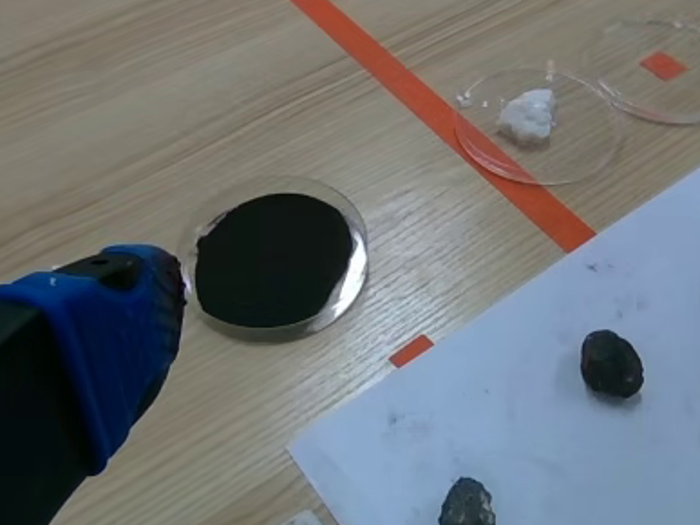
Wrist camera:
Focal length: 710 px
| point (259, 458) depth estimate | 286 millimetres |
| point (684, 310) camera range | 311 millimetres |
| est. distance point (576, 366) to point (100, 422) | 243 millimetres |
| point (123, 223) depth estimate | 366 millimetres |
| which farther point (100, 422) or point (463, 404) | Point (463, 404) |
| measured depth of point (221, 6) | 474 millimetres |
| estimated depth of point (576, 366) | 298 millimetres |
